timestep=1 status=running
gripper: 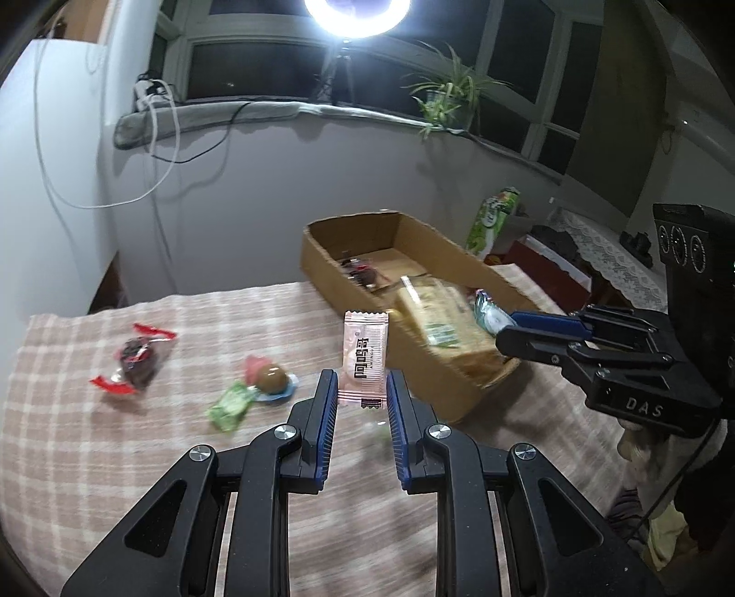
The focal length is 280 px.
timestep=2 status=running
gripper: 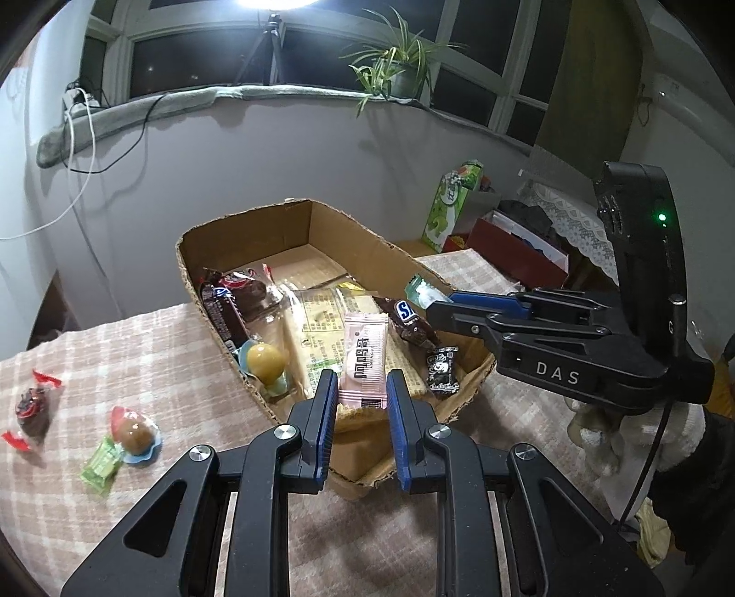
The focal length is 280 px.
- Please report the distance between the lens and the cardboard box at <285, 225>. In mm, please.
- 301 mm.
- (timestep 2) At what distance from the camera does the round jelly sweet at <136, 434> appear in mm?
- 127 mm.
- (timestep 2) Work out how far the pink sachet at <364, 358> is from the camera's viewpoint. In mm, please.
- 129 mm.
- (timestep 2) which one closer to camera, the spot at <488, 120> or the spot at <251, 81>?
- The spot at <251, 81>.
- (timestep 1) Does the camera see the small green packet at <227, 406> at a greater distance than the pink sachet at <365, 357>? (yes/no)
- Yes.
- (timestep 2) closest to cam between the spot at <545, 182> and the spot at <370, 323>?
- The spot at <370, 323>.
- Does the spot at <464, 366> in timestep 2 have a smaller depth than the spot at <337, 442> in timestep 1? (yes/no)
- No.
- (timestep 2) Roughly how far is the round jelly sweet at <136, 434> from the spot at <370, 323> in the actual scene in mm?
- 172 mm.
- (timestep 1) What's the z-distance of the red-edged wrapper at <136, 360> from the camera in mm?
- 170 mm.
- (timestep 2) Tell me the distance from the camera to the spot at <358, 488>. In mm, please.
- 109 mm.
